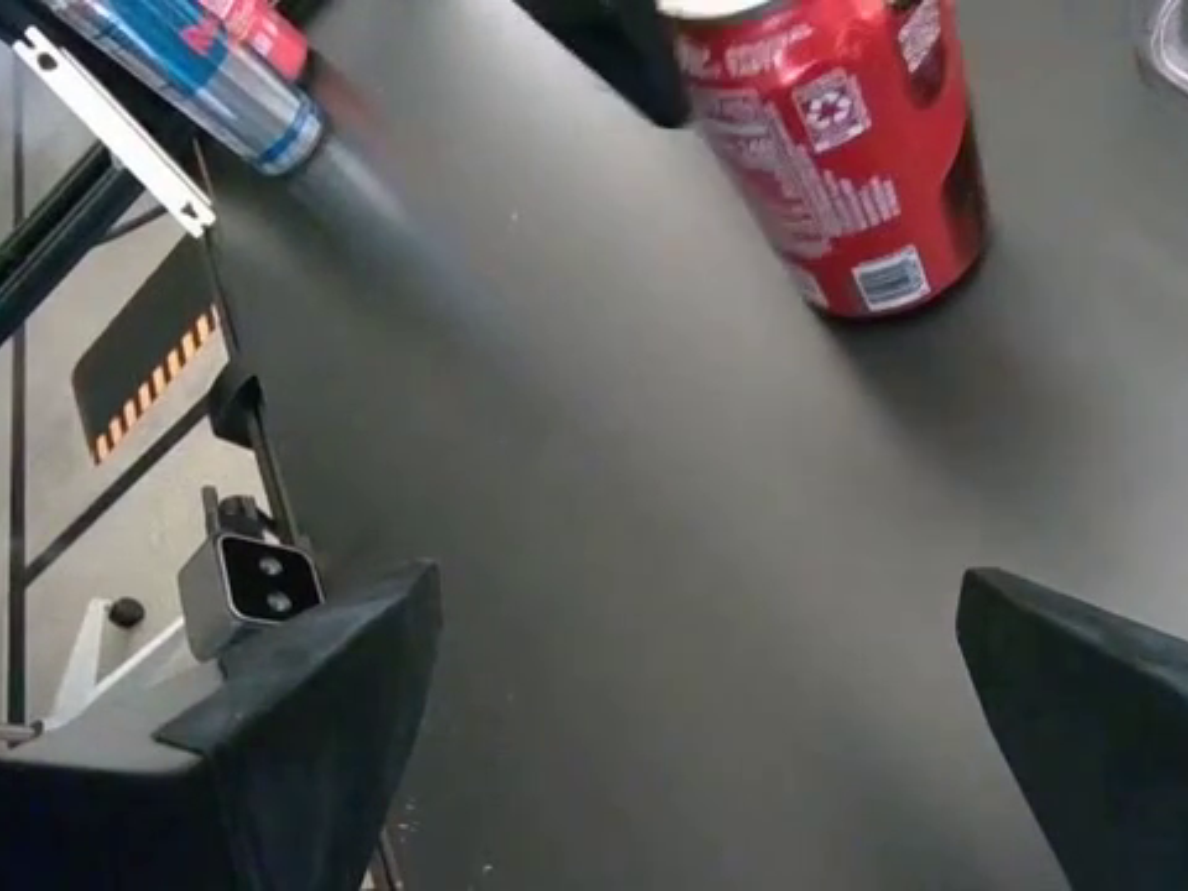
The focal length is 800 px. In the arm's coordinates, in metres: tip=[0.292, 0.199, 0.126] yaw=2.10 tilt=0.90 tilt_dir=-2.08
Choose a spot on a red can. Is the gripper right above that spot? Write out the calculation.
Red can: pixel (825, 77)
Going straight down, the gripper lands at: (926, 677)
Gap right in the image ≈ 0.015 m, ignoring height (the point only appears left of the landing spot because of the viewpoint)
Gap up in the image ≈ 0.119 m
Image right, in the arm's axes = (cos(yaw), sin(yaw)) = (cos(2.10), sin(2.10)) = (-0.505, 0.863)
Image up, in the arm's axes = (-sin(yaw), cos(yaw)) = (-0.863, -0.505)
Move = gap right × image right + gap up × image up = 0.015 × (-0.505, 0.863) + 0.119 × (-0.863, -0.505) = (-0.110, -0.047) m
New position = tip + move = (0.292, 0.199) + (-0.110, -0.047) = (0.182, 0.152) m
Length of the move = √((-0.110)² + (-0.047)²) = 0.120 m
Lined up (within 0.02 m)? 0.120 ≥ 0.02, so no
